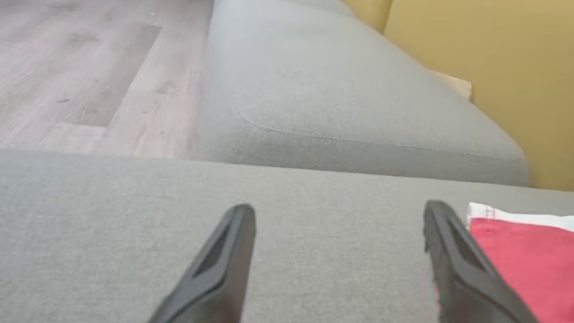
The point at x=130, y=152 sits 114.4 centimeters from the camera.
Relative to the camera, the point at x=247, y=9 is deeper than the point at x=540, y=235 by 99.1 centimeters.
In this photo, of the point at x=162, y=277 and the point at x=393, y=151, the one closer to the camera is the point at x=162, y=277.
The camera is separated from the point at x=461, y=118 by 76.5 centimeters.
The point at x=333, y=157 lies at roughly 63.1 centimeters from the camera.
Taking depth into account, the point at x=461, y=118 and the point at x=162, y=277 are 65.3 centimeters apart.
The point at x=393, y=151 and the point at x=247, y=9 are 79.0 centimeters apart.
